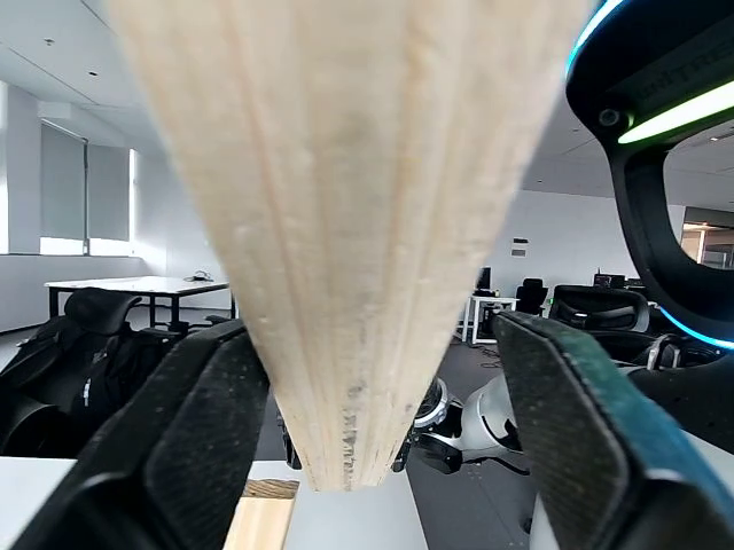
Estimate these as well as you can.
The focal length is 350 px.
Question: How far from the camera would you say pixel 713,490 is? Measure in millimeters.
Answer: Around 44 mm.

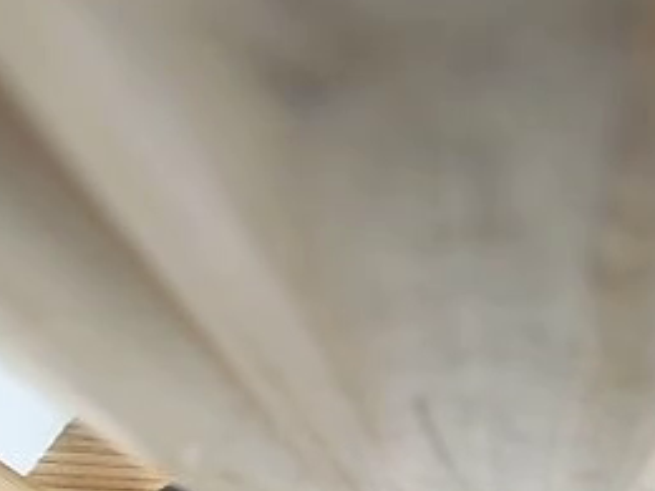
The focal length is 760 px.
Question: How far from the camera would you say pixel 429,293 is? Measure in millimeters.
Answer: Around 45 mm.

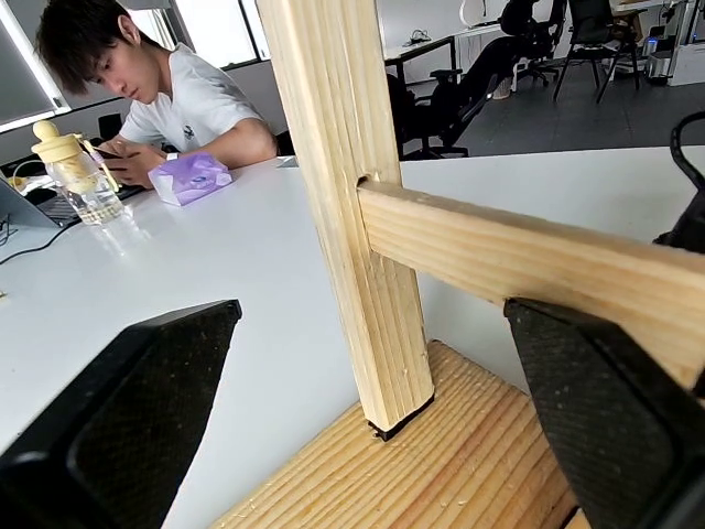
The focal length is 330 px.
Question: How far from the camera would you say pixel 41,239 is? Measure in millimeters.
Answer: Around 646 mm.

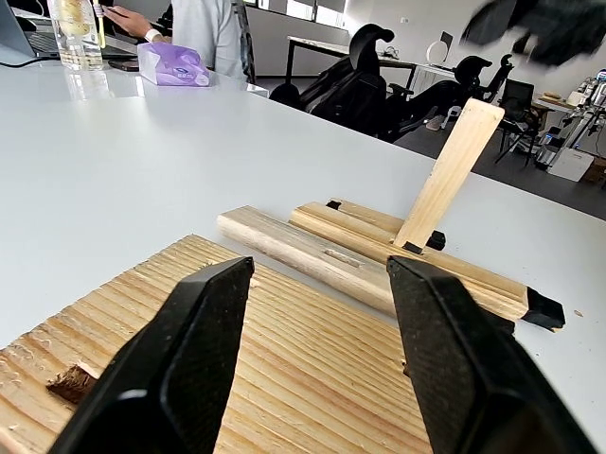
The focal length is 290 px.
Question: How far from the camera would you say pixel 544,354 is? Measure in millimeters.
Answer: Around 221 mm.

